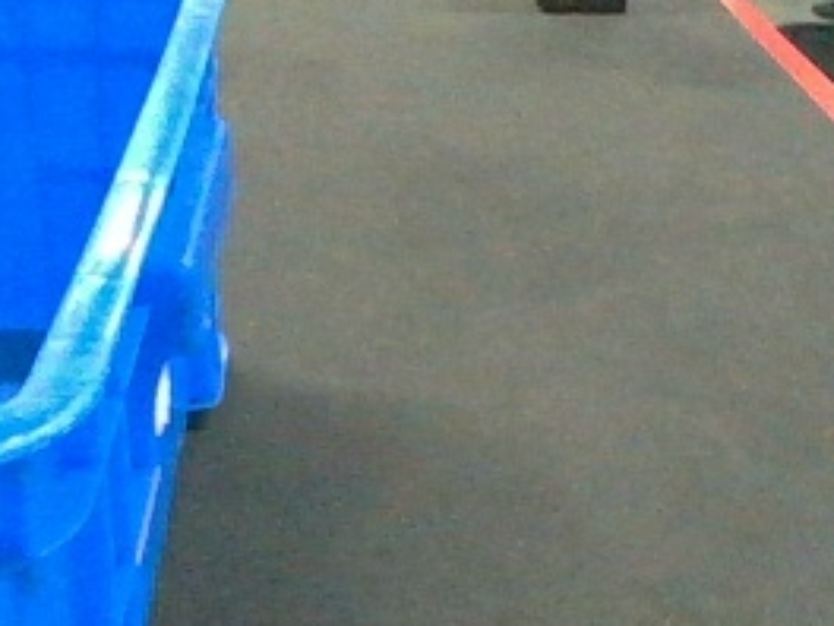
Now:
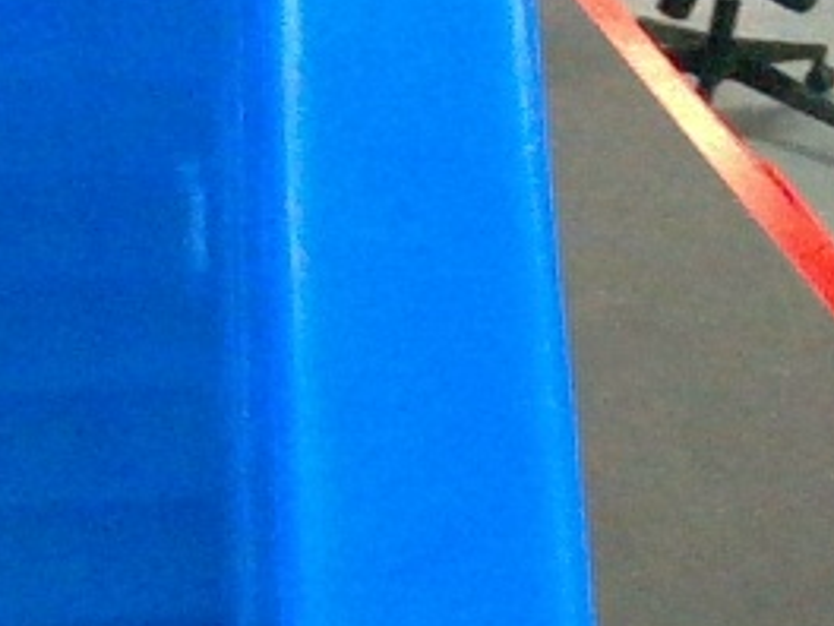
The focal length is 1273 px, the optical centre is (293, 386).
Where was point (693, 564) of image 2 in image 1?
[750, 352]
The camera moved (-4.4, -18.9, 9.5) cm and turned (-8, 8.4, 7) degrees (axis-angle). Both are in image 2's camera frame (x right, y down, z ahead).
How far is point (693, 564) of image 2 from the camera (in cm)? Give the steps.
In image 1: (750, 352)
Lens distortion: small
With the camera's turn undone = (750, 352) rotated by (8, -8.4, -7) degrees = (536, 134)
Parallax in y = 134 - 564 = -430 px
Pixels from centre = 134 - 386 = -252 px
Depth = (focal length * move down - pixels from centre * move ahead) / parallax = (1273 * (-18.9) - (-252) * 9.5) / (-430) = (-24059.7 - (-2394)) / (-430) = -21665.7 / (-430) = 50.4 cm
